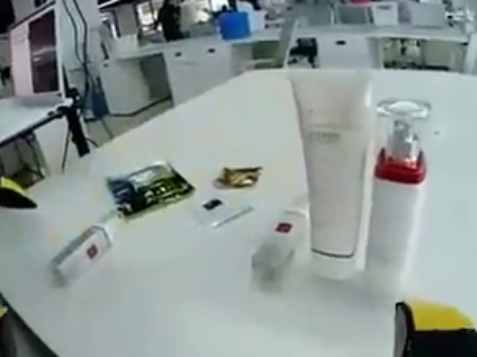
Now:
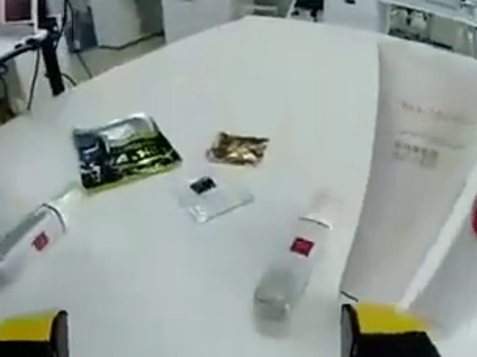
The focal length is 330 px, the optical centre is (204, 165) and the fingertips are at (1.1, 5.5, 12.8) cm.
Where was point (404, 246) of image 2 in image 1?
[339, 202]
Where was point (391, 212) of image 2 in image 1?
[321, 182]
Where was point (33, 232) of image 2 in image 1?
[85, 244]
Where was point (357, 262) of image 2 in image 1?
[315, 224]
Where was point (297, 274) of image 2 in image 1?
[282, 246]
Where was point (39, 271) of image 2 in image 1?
[91, 274]
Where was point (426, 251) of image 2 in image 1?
[356, 203]
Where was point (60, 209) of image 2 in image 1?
[105, 227]
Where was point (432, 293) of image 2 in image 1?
[372, 233]
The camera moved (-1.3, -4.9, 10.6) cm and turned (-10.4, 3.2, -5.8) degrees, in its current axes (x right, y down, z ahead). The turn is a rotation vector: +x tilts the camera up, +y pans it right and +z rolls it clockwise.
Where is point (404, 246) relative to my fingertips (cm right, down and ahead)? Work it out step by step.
Match in image 1: (339, 202)
Lens distortion: too large to triangulate
Estimated depth ≈ 14.7 cm
Right of the camera ≈ 10.5 cm
Down from the camera ≈ 4.3 cm
From the fingertips = (right, down, depth) − fingertips = (10.5, 4.3, 14.7) − (1.1, 5.5, 12.8) = (9.4, -1.2, 1.9) cm
Between the fingers? no
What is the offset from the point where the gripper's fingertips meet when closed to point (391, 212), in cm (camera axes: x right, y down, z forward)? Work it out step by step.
Match in image 1: (321, 182)
Lens distortion: too large to triangulate
Estimated depth ≈ 14.4 cm
Right of the camera ≈ 9.3 cm
Down from the camera ≈ 2.3 cm
From the fingertips = (right, down, depth) − fingertips = (9.3, 2.3, 14.4) − (1.1, 5.5, 12.8) = (8.2, -3.2, 1.6) cm
Between the fingers? no
